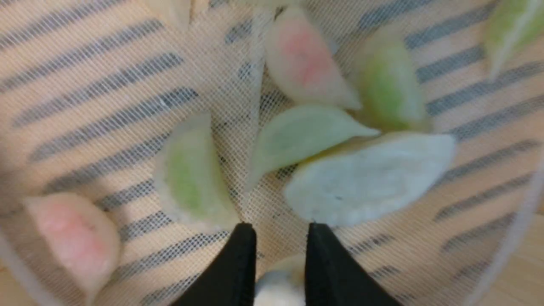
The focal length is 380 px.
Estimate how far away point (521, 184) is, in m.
0.158
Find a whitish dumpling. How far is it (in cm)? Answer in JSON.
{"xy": [369, 178], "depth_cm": 14.3}
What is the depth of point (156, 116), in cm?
14.7
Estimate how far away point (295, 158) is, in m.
0.143
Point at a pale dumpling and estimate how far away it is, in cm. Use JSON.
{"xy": [278, 287], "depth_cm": 12.1}
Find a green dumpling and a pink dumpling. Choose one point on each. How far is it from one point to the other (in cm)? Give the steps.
Green dumpling: pixel (191, 174), depth: about 14.3 cm
Pink dumpling: pixel (304, 60), depth: about 13.6 cm
Gap in the image plane: about 5.8 cm
Depth gap = 14.3 - 13.6 = 0.7 cm
Total distance = sqrt(gap in the image plane^2 + depth gap^2) = sqrt(5.8^2 + 0.7^2) = 5.8 cm
